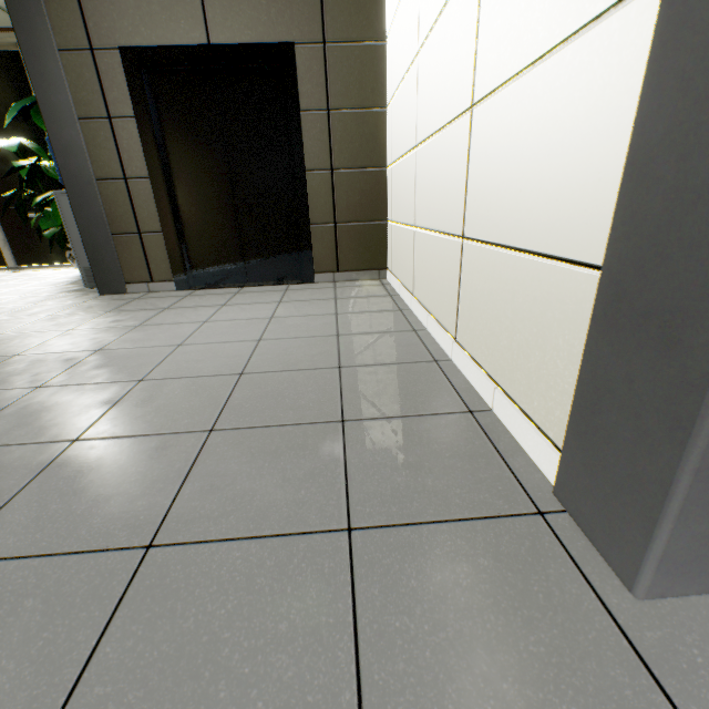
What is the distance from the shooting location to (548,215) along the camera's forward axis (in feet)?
3.18

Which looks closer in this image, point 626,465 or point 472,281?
point 626,465

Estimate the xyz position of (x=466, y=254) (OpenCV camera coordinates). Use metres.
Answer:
(0.50, -0.45, 1.58)

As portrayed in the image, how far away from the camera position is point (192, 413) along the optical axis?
4.81 ft

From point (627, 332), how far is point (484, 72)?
1.16 meters

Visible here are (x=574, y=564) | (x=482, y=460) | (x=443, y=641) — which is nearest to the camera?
(x=443, y=641)

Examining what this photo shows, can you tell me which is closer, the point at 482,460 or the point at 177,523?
the point at 177,523

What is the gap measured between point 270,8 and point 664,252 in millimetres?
3896

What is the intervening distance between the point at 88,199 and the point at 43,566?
379 centimetres

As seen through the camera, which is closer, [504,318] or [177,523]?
[177,523]

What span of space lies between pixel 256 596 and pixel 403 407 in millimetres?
853

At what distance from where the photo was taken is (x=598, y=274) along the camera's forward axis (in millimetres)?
801

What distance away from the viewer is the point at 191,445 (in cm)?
126

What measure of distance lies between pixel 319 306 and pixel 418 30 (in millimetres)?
1888

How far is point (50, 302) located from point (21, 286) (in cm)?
164

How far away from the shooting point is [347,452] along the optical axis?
1.19m

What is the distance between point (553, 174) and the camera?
939 millimetres

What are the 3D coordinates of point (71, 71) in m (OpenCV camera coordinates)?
(-2.48, -2.48, 3.11)

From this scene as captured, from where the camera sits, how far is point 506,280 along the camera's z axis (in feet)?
4.04

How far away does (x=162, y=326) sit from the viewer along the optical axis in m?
2.65

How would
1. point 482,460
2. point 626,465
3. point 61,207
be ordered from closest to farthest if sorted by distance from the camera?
point 626,465, point 482,460, point 61,207

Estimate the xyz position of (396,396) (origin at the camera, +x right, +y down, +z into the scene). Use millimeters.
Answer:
(179, 179, 1528)

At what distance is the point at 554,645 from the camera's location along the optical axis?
65 centimetres
